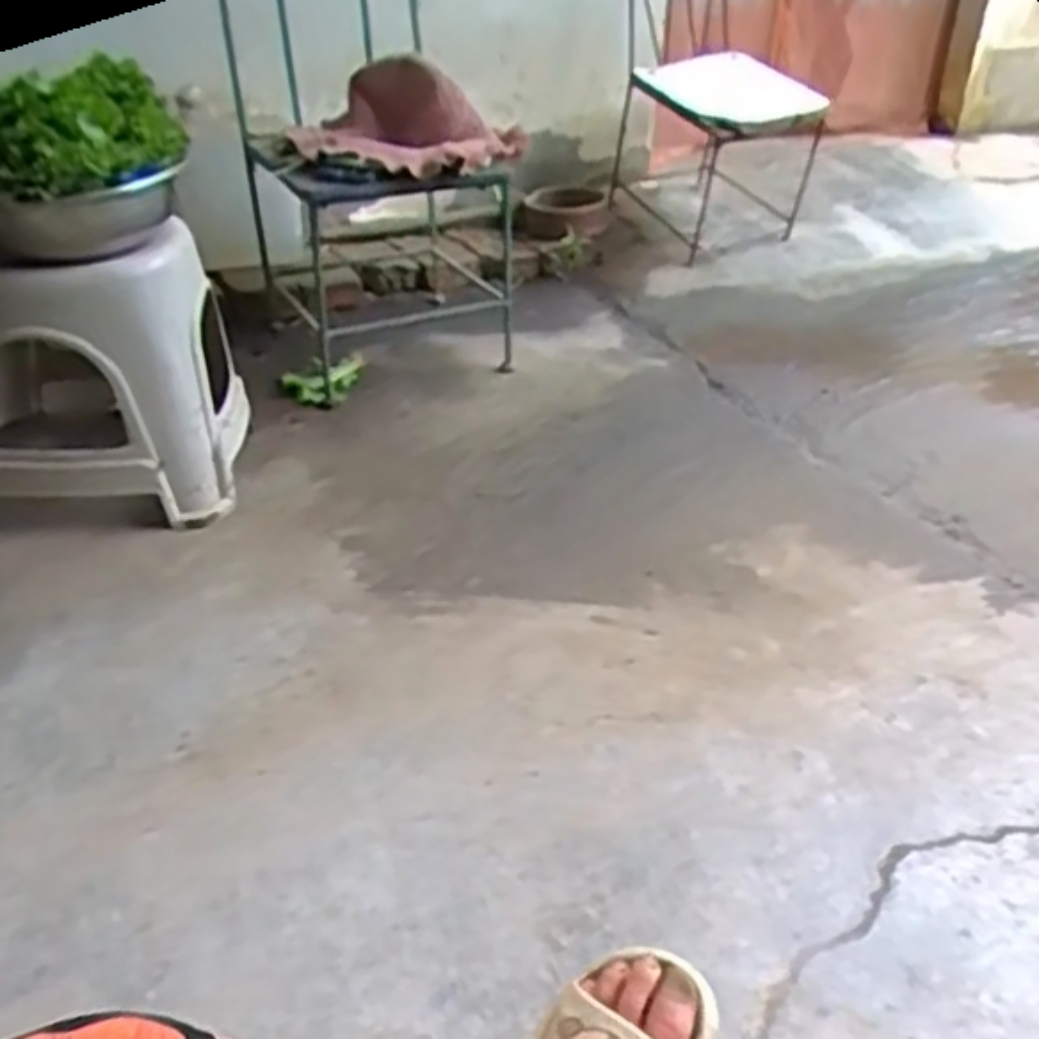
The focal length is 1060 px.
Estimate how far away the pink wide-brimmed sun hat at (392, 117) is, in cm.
150.0
